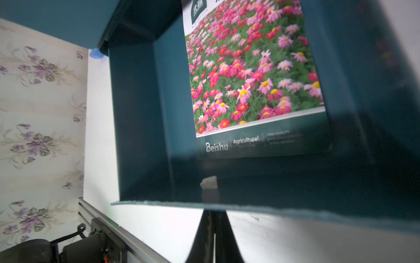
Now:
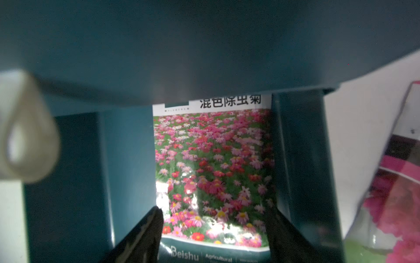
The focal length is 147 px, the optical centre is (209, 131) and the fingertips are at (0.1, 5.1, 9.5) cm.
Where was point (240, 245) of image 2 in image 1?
[266, 117]
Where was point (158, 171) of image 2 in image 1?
[191, 80]
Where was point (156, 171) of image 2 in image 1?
[190, 81]
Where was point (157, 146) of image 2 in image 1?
[189, 60]
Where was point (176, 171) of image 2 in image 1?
[203, 72]
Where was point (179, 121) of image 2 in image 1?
[201, 26]
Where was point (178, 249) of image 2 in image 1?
[211, 144]
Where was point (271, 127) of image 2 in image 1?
out of view
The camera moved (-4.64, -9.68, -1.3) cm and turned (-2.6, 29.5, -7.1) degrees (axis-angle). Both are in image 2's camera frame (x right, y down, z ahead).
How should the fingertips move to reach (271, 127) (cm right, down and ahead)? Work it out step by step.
In image 1: out of view, so can't triangulate
Depth by eye ≈ 12.9 cm
Right of the camera = (x - centre x) × depth / focal length = (271 - 209) × 12.9 / 147 = 5.4 cm
Down from the camera = (y - centre y) × depth / focal length = (127 - 131) × 12.9 / 147 = -0.4 cm
From the fingertips = (right, down, depth) - fingertips = (5.4, -0.4, 12.9) - (0.1, 5.1, 9.5) = (5.3, -5.5, 3.4) cm
Would closing now pinch that exact spot? no
